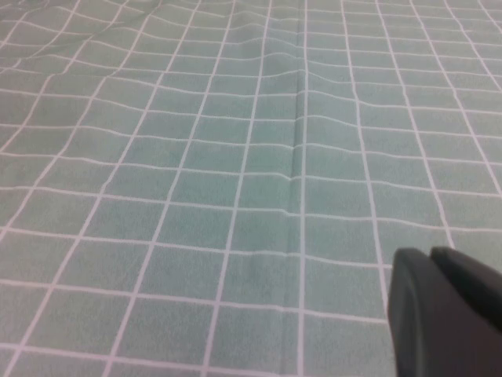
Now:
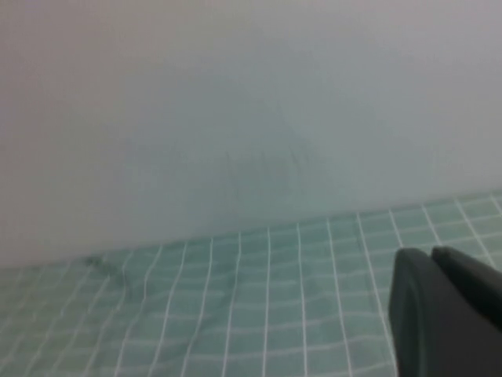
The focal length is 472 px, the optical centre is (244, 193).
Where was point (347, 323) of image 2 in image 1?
[269, 46]
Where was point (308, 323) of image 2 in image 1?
[228, 41]
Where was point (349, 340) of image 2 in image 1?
[267, 56]
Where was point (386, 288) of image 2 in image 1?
[316, 32]
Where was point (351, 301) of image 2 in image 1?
[278, 34]
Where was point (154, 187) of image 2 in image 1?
out of view
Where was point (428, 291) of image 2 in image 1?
on the gripper
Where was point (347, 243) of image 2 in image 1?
[289, 0]
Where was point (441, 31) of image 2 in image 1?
out of view
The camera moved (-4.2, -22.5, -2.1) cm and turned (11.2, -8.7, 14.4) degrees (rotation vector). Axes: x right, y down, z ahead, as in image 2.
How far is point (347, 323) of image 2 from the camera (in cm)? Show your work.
Same point in image 1: (269, 46)
Lens distortion: small
Without the rotation = (269, 46) rotated by (-11.2, 8.7, -14.4) degrees = (314, 130)
Shift in y = 130 - 323 = -193 px
Pixels from centre = 130 - 193 = -63 px
Depth = (focal length * move down - pixels from centre * move ahead) / shift = (472 * (-22.5) - (-63) * (-2.1)) / (-193) = (-10620 - 132.3) / (-193) = -10752.3 / (-193) = 55.7 cm
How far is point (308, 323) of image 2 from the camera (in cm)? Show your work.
Same point in image 1: (228, 41)
Lens distortion: small
Without the rotation = (228, 41) rotated by (-11.2, 8.7, -14.4) degrees = (274, 137)
Shift in y = 137 - 323 = -186 px
Pixels from centre = 137 - 193 = -56 px
Depth = (focal length * move down - pixels from centre * move ahead) / shift = (472 * (-22.5) - (-56) * (-2.1)) / (-186) = (-10620 - 117.6) / (-186) = -10737.6 / (-186) = 57.7 cm
